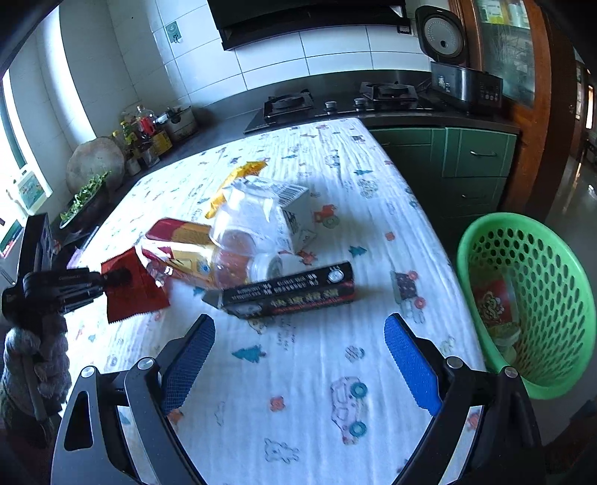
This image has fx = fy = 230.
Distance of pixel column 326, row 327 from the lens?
18.8 cm
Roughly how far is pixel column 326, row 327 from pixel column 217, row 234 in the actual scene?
12.3 cm
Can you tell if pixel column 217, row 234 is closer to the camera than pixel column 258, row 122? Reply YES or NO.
YES
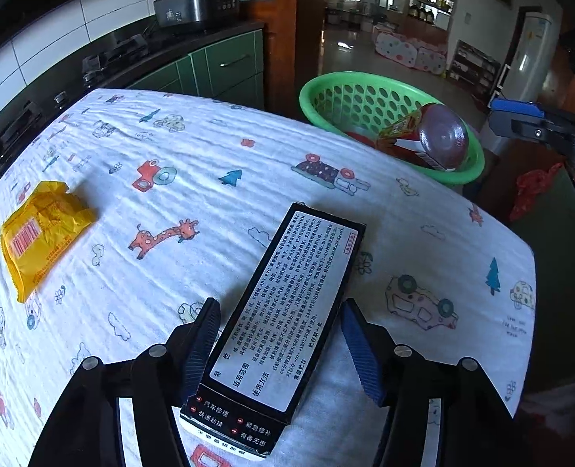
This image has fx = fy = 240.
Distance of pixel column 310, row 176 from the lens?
17.5 cm
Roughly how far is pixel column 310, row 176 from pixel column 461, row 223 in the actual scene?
12.6 cm
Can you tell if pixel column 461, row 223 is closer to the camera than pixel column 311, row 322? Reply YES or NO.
NO
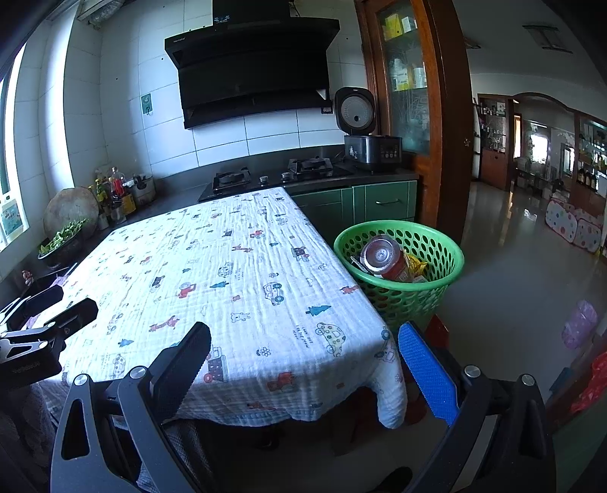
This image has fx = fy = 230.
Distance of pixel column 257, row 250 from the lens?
45.1 cm
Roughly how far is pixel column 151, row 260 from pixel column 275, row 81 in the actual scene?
119.4 cm
